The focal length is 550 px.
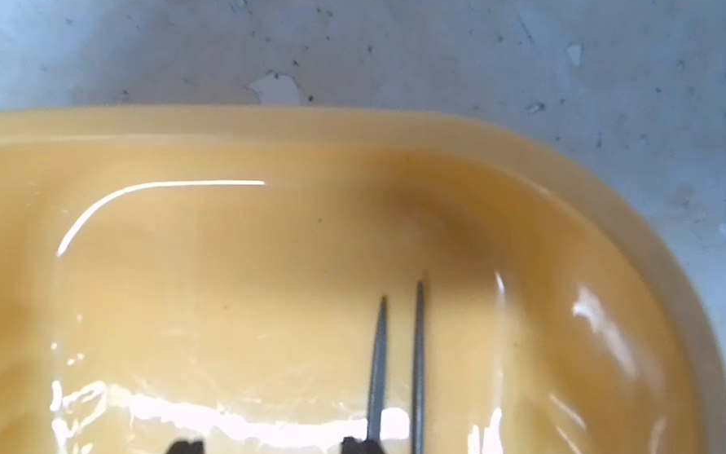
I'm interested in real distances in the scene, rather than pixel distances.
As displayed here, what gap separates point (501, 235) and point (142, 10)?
11.6 cm

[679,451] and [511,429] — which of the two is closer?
[679,451]

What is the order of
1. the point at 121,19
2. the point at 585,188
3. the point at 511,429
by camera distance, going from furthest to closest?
the point at 511,429, the point at 121,19, the point at 585,188

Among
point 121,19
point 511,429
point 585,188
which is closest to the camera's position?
point 585,188

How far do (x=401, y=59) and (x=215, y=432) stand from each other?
0.11m

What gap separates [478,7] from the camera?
151 millimetres

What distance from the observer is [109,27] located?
0.478 feet

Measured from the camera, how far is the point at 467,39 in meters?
0.15

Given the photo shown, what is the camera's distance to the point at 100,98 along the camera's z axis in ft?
0.49

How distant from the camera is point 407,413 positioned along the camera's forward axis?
0.17 meters

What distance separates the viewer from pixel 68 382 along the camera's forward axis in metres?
0.16

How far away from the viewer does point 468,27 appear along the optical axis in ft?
0.50

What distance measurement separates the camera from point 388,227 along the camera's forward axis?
0.16 m

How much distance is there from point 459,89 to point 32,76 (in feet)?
0.41

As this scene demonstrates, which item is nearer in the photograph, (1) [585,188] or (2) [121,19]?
(1) [585,188]

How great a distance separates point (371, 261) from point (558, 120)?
6.0cm

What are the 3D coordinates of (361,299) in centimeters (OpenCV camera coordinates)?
(-0.2, 1.8, 15.9)

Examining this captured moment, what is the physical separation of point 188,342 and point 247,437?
0.100 feet

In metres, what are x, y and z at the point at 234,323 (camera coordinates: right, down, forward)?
(-0.038, 0.026, 0.158)

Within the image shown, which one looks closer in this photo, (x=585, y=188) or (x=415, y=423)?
(x=585, y=188)

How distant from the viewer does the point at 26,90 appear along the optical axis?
147 millimetres

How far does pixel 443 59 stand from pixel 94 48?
0.330 ft

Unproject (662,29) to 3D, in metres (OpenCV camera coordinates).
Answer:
(0.075, -0.049, 0.155)
